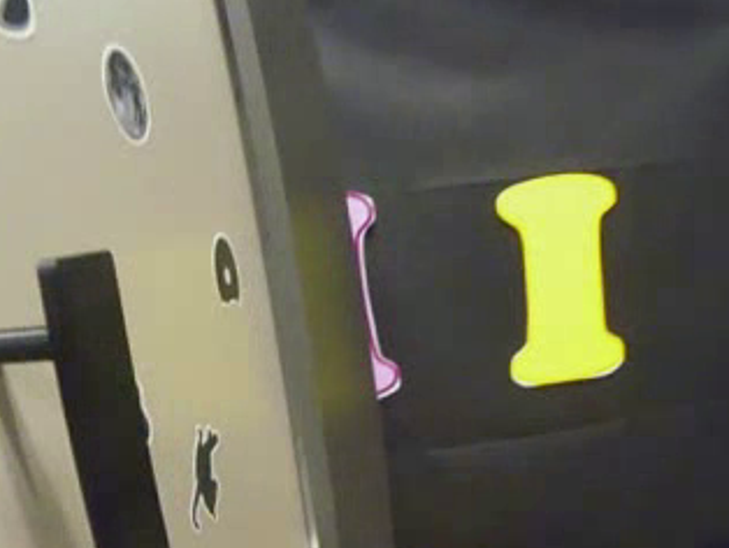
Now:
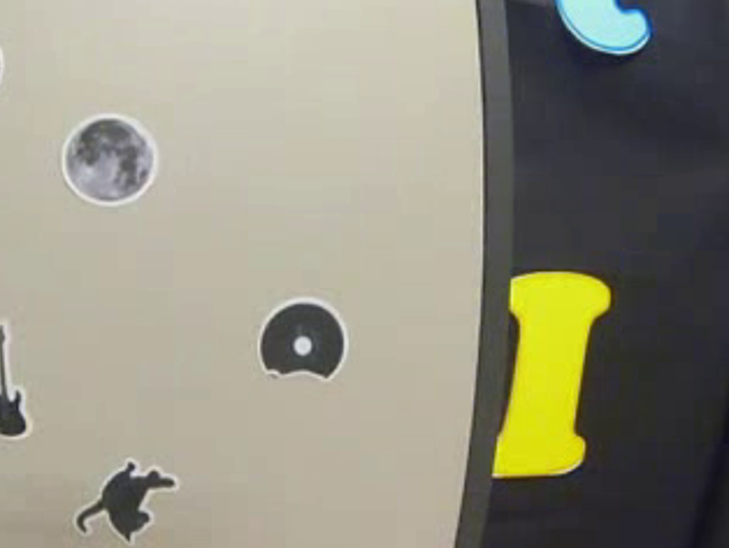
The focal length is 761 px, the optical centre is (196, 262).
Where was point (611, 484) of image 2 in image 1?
[671, 377]
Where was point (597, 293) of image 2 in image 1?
[601, 189]
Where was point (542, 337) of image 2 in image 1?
[545, 243]
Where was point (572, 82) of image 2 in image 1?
out of view
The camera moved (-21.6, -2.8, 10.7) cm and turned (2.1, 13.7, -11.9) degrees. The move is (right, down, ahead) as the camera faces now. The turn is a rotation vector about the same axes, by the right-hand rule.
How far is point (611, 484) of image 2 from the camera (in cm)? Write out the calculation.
In image 1: (671, 377)
Lens distortion: too large to triangulate
Estimated depth: about 93.6 cm
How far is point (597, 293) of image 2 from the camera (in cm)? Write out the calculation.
In image 1: (601, 189)
Lens distortion: too large to triangulate
Estimated depth: about 94.6 cm
